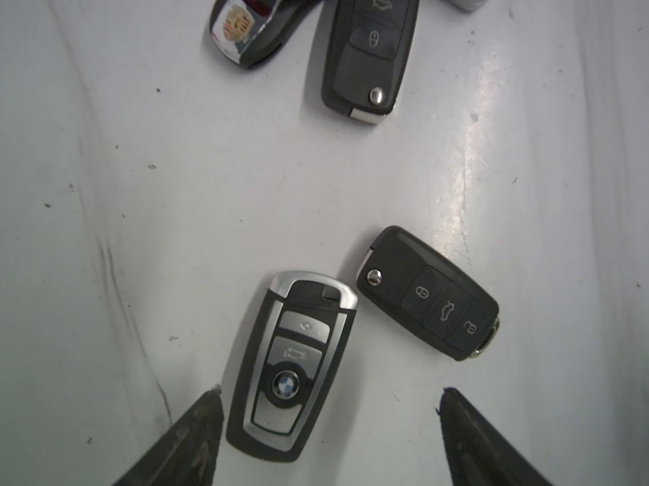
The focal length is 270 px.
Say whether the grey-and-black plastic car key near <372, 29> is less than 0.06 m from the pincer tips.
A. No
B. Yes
A. No
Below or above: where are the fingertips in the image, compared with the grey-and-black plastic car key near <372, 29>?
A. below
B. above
A. below
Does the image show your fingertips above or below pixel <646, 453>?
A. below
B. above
B. above
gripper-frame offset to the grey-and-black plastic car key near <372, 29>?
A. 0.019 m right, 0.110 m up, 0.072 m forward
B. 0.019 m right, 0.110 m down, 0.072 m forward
A. 0.019 m right, 0.110 m up, 0.072 m forward
